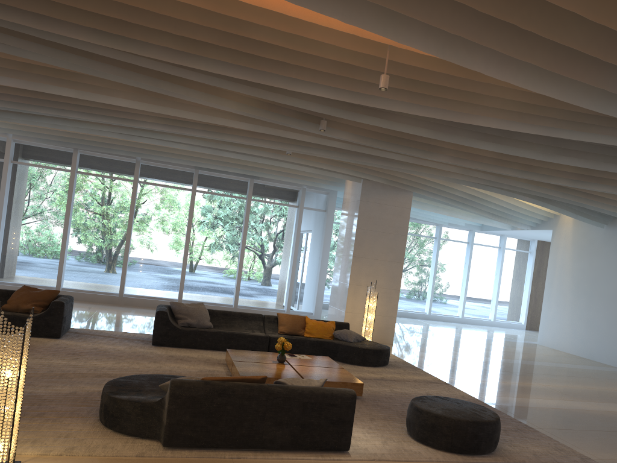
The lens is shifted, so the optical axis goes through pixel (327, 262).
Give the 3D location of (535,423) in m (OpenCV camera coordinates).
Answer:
(2.71, 2.09, 6.92)

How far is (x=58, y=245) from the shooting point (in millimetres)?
12578

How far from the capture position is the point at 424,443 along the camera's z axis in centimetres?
542

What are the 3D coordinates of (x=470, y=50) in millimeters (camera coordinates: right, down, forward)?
(1197, -1766, 4465)

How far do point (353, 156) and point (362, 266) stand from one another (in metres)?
3.34

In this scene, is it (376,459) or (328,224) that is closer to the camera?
(376,459)

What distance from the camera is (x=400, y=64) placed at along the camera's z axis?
5.56 m

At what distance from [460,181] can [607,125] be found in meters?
4.24

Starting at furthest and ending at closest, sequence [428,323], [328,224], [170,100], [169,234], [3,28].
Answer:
[428,323], [328,224], [169,234], [170,100], [3,28]

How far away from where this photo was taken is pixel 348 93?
5865 millimetres

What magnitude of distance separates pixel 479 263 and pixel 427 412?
15.6 meters

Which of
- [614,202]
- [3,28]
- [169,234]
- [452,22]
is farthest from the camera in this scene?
[169,234]

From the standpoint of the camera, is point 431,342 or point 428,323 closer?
point 431,342

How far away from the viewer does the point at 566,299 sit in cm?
1532

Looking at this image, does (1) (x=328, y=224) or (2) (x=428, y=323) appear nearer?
(1) (x=328, y=224)

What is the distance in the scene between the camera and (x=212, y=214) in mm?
13554

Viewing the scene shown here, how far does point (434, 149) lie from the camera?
8.16 m

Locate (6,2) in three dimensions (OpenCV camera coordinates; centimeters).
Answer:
(-277, -225, 462)

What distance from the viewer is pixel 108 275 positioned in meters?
12.9

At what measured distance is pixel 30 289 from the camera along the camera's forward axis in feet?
28.3

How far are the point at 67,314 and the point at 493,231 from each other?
15.0m

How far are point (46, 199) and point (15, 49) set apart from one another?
7446 millimetres

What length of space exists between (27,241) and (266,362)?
26.6 feet
